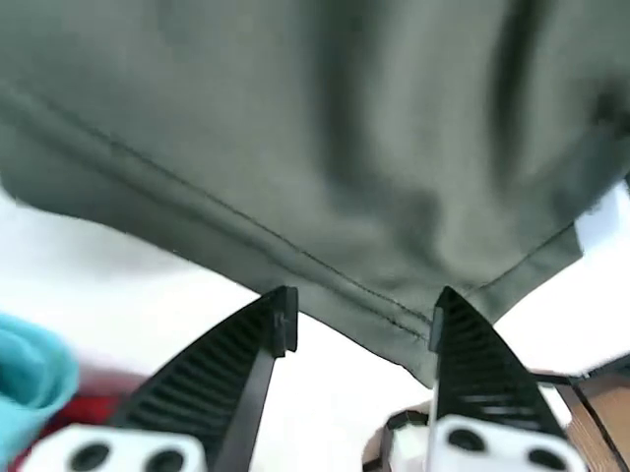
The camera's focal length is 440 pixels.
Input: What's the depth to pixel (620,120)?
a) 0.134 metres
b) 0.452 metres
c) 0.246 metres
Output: a
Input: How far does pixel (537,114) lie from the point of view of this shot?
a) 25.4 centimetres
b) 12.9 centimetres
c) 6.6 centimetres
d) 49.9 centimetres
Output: b
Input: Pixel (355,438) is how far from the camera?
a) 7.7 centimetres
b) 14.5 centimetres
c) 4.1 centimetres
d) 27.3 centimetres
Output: d
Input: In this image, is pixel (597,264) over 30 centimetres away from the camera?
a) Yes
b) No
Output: b
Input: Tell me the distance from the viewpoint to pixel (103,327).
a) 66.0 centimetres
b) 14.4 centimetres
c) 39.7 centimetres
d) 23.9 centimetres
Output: b
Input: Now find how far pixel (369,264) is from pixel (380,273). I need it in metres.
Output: 0.008 metres
